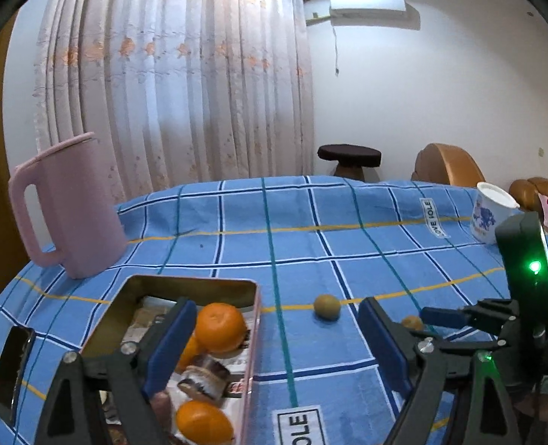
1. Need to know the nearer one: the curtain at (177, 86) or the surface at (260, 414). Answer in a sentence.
That's the surface at (260, 414).
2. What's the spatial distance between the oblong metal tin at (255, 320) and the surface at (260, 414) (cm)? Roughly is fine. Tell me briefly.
~8 cm
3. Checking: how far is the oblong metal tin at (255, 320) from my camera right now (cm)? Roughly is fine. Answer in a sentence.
The depth is 16 cm.
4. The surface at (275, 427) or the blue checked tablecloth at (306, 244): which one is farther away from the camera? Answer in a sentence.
That's the blue checked tablecloth at (306, 244).
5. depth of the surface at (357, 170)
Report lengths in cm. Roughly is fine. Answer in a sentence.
It's 197 cm away.
